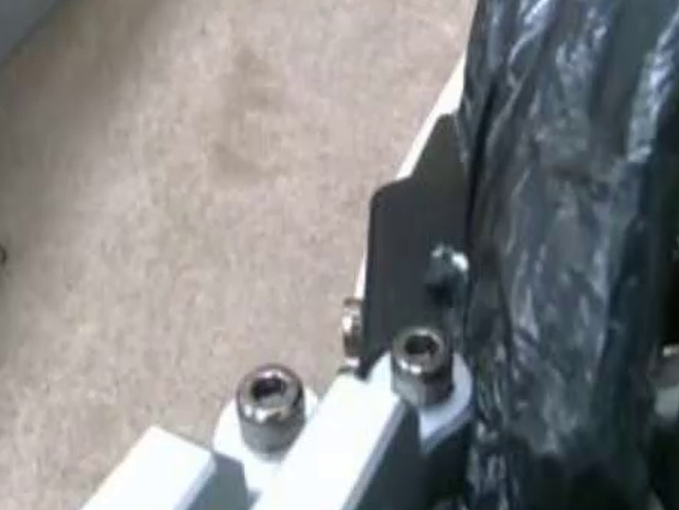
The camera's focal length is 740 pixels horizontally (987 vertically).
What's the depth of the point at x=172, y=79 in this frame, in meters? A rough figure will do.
0.57 m, roughly.
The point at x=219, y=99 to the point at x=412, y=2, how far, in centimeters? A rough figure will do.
Straight line: 15 cm.
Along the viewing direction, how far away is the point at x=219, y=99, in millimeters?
It's 551 mm away.
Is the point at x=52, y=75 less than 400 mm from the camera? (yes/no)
no
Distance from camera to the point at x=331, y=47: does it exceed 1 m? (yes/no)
no
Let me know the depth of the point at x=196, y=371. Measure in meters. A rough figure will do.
I'd say 0.47 m.
